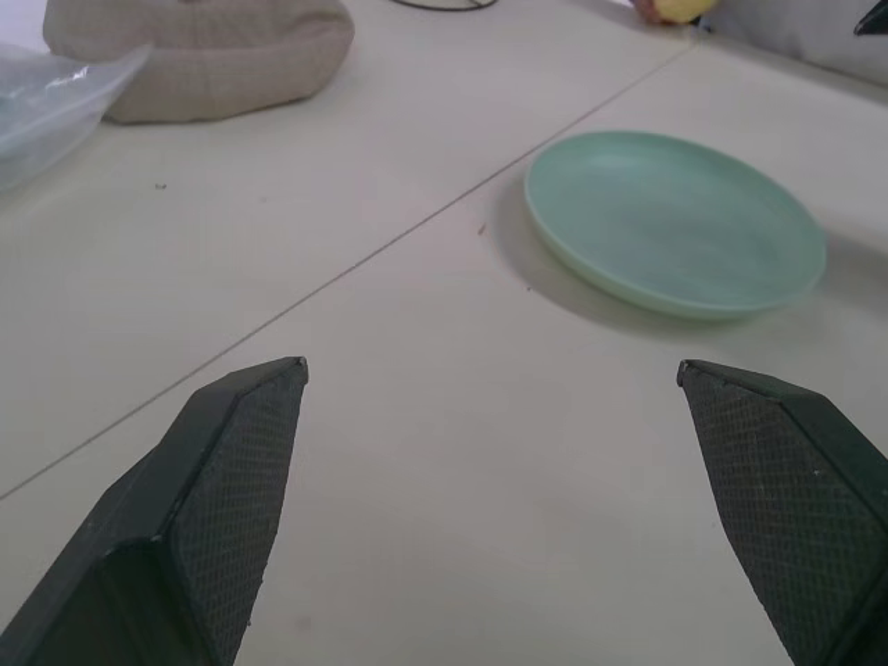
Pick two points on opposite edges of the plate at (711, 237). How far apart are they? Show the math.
Real size ~ 18.2 cm
Edges: (525, 184), (823, 269)
Size in pixels = sqrt((823 - 525)**2 + (269 - 184)**2) = 310 px
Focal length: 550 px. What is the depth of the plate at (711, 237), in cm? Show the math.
Depth = focal length * real size / size in pixels = 550 * 18.2 / 310 = 32.3 cm
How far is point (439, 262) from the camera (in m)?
0.327
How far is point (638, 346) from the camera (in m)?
0.292
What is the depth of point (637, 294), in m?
0.294
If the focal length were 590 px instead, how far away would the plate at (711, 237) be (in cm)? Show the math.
Depth = focal length * real size / size in pixels = 590 * 18.2 / 310 = 34.6 cm
